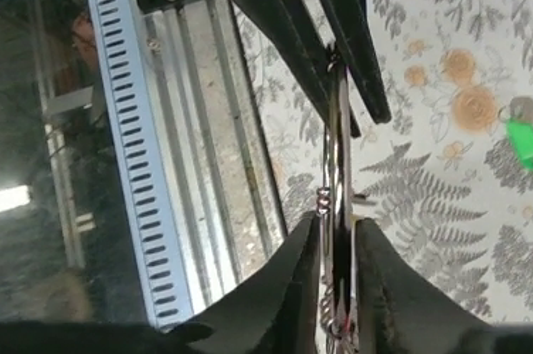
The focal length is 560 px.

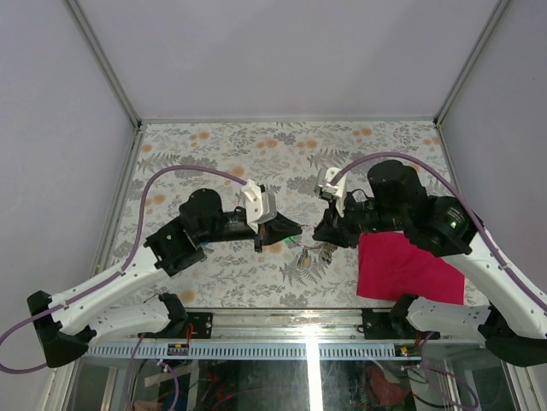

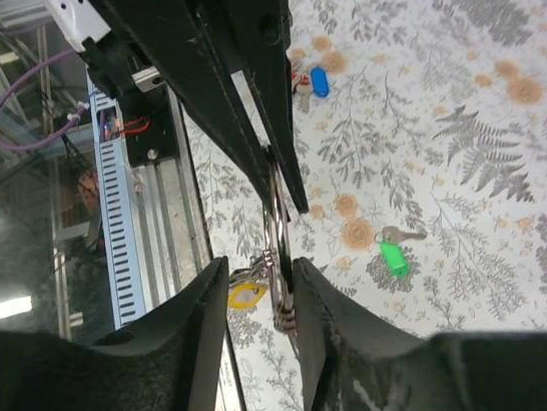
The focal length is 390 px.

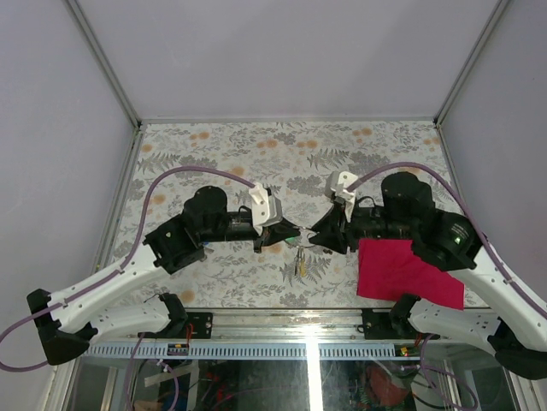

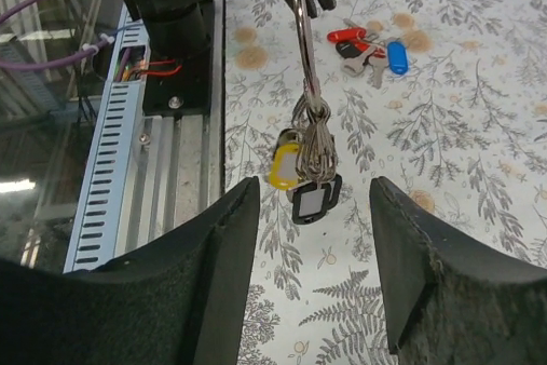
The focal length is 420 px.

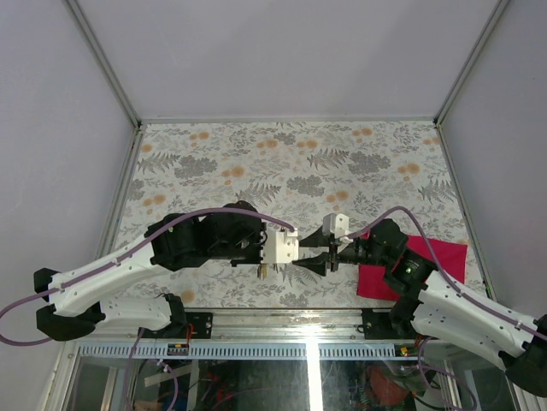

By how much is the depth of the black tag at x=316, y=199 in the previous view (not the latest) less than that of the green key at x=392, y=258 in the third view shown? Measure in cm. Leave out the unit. 22.7
